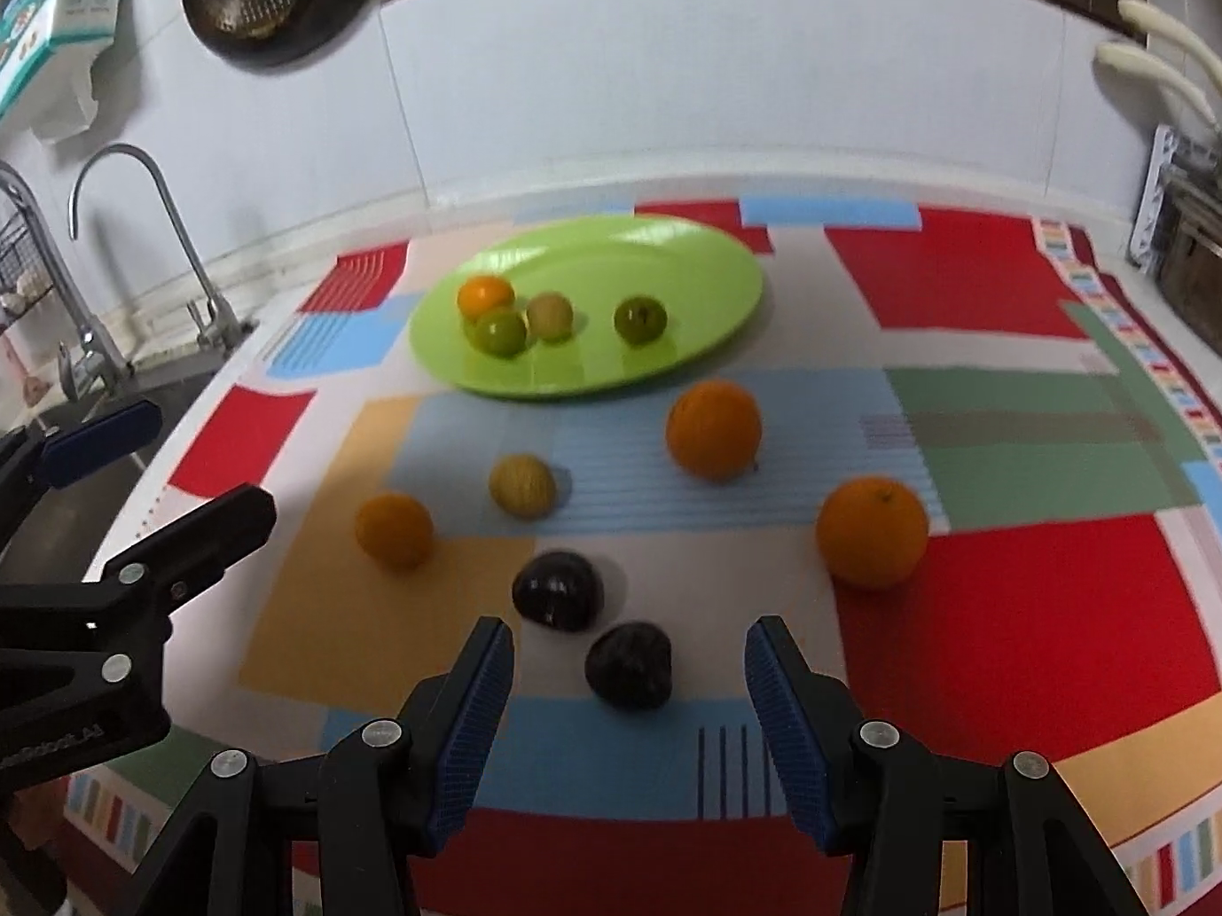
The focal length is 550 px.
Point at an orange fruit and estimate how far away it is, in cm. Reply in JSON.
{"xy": [874, 526], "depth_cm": 16.5}
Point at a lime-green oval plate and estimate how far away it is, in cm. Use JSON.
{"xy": [603, 262], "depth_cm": 36.5}
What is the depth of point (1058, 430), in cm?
22.0
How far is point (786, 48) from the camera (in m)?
0.313
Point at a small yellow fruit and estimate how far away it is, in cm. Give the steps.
Pixel: (520, 485)
Edges: (489, 487), (556, 487)
Size in pixels = 556 - 489 = 67 px
True size ≈ 2.7 cm
Depth = focal length × true size / size in pixels = 550 × 2.7 / 67 = 22.2 cm
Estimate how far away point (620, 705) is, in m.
0.157
